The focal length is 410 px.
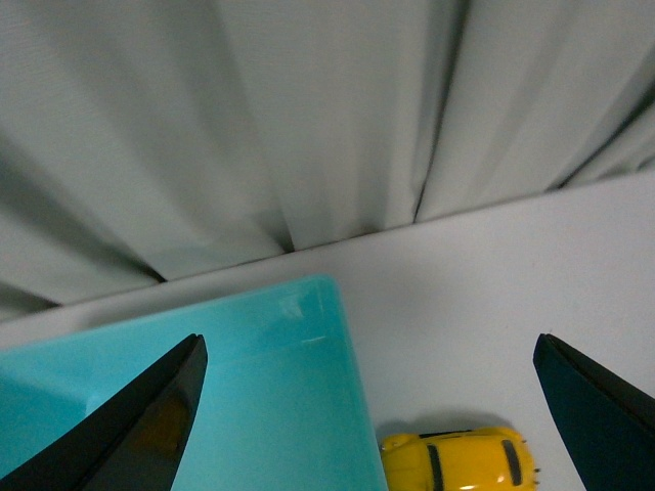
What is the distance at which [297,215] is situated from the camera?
1.133ft

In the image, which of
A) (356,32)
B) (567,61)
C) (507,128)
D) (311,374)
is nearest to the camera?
(356,32)

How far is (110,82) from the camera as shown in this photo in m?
0.20

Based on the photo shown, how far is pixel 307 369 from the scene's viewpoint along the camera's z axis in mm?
339

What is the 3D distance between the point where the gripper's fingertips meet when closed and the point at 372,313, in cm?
26.7

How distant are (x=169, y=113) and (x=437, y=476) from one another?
0.28 m

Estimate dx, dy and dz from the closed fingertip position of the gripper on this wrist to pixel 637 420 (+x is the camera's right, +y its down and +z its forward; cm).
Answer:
(4.6, 0.8, -3.0)

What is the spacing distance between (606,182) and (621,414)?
42.3 centimetres

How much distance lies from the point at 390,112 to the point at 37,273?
292 millimetres

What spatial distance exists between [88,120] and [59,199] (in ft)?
0.32

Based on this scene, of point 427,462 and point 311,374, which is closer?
point 427,462

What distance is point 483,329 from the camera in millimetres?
350

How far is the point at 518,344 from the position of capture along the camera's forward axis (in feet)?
1.12

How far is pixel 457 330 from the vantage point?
351 mm

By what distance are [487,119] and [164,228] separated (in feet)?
0.79

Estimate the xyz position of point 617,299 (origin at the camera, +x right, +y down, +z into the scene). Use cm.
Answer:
(25.4, 4.2, 35.3)

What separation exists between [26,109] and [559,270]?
407 mm

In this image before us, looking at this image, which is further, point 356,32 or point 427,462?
point 427,462

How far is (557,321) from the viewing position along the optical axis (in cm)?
34.8

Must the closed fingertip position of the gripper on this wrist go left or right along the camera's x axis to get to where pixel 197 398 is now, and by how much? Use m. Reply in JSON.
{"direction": "left", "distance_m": 0.039}

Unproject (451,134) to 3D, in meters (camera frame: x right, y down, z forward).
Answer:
(0.088, -0.083, 0.288)

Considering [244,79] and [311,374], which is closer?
[244,79]

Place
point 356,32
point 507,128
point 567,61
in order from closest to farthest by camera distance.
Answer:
point 356,32 → point 567,61 → point 507,128

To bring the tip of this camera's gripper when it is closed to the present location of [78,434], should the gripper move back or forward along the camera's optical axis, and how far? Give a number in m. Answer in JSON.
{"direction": "back", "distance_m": 0.035}

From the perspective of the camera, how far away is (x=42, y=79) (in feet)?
0.60

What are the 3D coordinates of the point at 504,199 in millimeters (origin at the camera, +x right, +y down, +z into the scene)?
(174, -51, 401)

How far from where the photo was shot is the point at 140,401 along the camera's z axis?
2.90 inches
